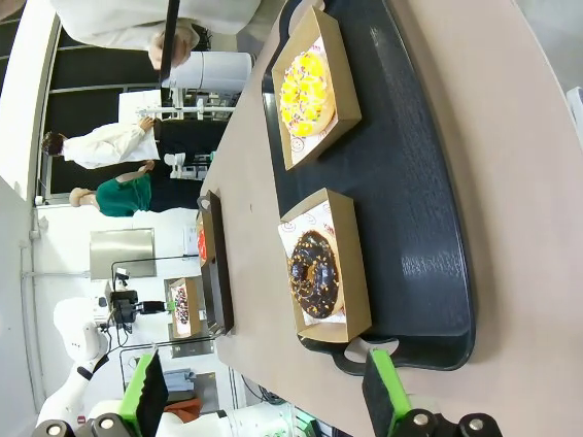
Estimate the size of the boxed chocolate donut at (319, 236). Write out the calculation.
Actual size ≈ 14.6 cm
Opposite edges: (312, 195), (338, 342)
Apparent size = √((338 − 312)² + (342 − 195)²) = 149 px
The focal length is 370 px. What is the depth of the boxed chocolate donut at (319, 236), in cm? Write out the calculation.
Distance = focal length × actual size / apparent size = 370 × 14.6 / 149 = 36.3 cm
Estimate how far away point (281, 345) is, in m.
0.594
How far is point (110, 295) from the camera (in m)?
0.924
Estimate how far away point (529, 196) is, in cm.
17.6
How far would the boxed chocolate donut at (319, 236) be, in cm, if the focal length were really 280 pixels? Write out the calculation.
Distance = focal length × actual size / apparent size = 280 × 14.6 / 149 = 27.4 cm
